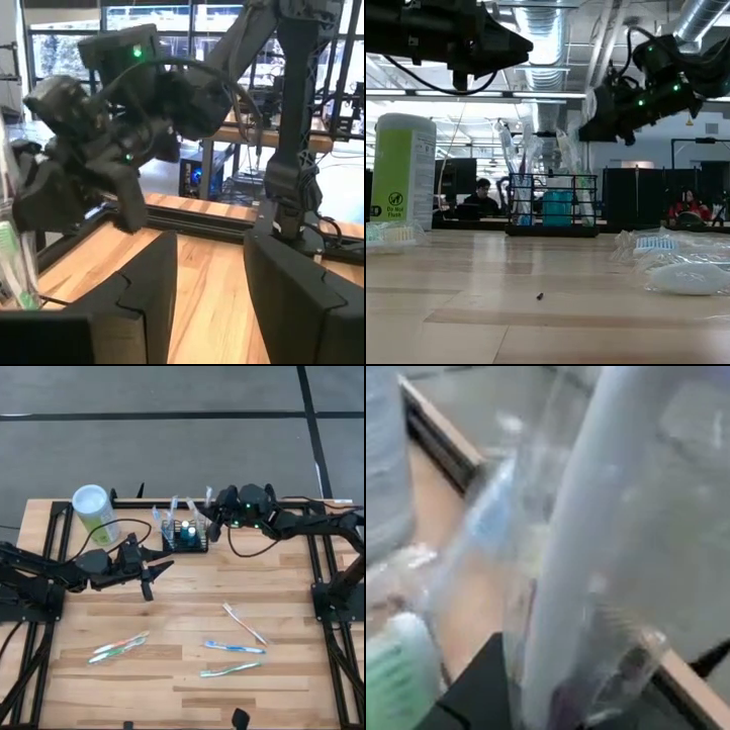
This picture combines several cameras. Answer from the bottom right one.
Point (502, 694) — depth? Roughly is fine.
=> ~77mm.
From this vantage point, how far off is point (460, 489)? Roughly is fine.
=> ~485mm.
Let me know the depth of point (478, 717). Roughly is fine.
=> ~70mm.
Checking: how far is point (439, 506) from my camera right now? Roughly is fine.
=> ~464mm.
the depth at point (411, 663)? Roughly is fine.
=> ~124mm.
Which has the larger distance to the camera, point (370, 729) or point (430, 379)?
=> Point (430, 379).
